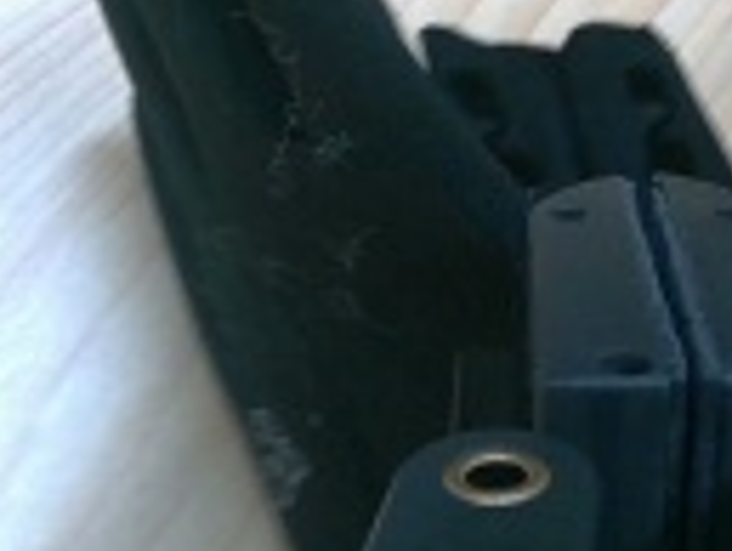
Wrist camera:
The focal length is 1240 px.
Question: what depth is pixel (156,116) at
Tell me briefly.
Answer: The camera sees pixel (156,116) at a depth of 0.213 m.

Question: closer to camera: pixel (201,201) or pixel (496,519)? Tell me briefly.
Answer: Of the two, pixel (201,201) and pixel (496,519), the one nearest the camera is pixel (496,519).

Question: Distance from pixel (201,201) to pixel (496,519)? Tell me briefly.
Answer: Straight-line distance, pixel (496,519) to pixel (201,201): 0.138 m.

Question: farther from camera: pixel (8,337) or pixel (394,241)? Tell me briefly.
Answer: Out of pixel (8,337) and pixel (394,241), the one further from the camera is pixel (8,337).

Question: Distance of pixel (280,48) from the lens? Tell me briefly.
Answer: Pixel (280,48) appears at a camera distance of 0.194 m.

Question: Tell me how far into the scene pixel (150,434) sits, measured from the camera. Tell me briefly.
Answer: The depth of pixel (150,434) is 0.206 m.

